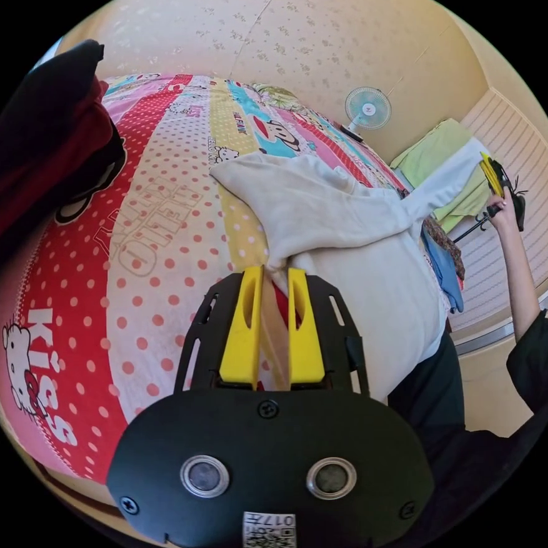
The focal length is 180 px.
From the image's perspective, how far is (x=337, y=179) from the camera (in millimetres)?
316

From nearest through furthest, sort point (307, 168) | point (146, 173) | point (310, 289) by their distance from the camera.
point (310, 289) → point (146, 173) → point (307, 168)

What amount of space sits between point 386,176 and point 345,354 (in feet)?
3.604

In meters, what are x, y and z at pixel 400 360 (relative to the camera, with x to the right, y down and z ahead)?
(0.176, 0.121, 0.190)

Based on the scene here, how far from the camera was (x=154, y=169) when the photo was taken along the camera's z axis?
171mm

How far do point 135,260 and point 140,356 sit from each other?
0.073 meters

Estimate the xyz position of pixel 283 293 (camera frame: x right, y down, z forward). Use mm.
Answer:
(9, 18, 162)

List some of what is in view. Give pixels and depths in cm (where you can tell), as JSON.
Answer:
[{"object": "sweater", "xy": [348, 247]}, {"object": "bed", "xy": [161, 229], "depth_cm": 13.9}]

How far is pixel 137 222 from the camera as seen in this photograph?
131 millimetres

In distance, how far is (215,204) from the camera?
181 mm

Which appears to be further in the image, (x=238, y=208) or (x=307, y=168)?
(x=307, y=168)

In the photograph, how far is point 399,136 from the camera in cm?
124.0

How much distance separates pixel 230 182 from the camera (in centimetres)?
19.5

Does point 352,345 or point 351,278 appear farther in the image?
point 351,278

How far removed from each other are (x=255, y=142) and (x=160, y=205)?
0.919ft

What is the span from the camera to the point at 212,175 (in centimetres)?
20.3

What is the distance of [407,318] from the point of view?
8.96 inches

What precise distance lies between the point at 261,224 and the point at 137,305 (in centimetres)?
14.8
